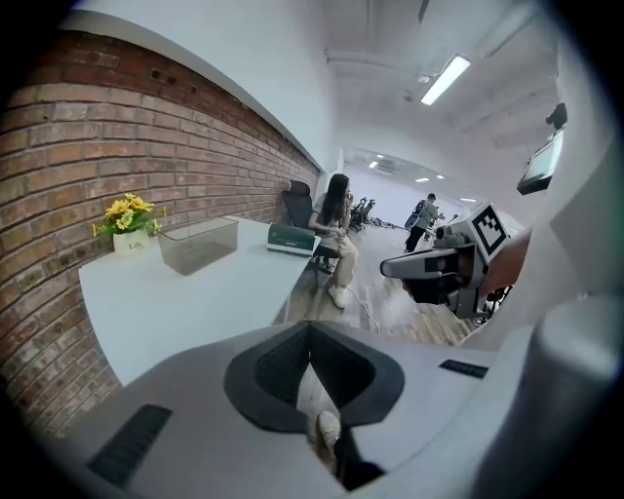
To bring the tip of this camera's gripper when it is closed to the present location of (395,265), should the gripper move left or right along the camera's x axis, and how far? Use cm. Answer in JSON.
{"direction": "right", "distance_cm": 11.2}

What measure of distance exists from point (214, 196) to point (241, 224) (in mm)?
230

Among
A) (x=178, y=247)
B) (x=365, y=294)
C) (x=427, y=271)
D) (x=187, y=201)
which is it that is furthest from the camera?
(x=365, y=294)

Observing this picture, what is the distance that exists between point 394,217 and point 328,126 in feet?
12.384

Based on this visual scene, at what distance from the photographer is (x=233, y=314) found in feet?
0.808

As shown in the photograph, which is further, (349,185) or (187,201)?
(349,185)

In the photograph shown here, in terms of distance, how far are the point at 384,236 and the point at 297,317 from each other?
4390mm

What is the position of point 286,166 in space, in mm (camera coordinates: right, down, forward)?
(-258, -913, 1459)

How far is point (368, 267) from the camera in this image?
93.65 inches

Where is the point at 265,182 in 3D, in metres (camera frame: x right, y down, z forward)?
(-0.382, -0.582, 1.176)

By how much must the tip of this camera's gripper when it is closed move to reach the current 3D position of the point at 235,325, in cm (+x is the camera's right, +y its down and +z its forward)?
(-13.9, 7.9, 11.6)

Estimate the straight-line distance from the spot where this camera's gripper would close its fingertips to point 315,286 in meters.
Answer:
1.574

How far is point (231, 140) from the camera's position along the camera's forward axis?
67.2cm

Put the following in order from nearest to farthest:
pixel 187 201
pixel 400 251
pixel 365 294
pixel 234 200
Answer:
pixel 187 201
pixel 234 200
pixel 365 294
pixel 400 251

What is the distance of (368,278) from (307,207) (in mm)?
1319

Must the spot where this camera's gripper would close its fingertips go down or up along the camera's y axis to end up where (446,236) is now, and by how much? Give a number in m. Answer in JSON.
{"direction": "up", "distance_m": 0.076}

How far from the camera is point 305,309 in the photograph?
128.1cm

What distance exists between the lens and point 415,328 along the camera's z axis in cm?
120.8

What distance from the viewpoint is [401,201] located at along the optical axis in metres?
4.344

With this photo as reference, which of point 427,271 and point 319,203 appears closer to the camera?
point 427,271

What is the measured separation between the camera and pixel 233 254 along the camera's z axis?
440 mm

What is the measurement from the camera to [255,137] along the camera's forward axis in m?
0.856

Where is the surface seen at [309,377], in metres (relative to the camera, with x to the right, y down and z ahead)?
(-0.003, 0.787, 0.738)

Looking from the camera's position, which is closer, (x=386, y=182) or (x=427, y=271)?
(x=427, y=271)

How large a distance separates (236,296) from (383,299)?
176.1 cm

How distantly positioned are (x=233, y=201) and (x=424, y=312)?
227.4 cm

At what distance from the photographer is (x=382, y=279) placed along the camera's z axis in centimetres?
208.8
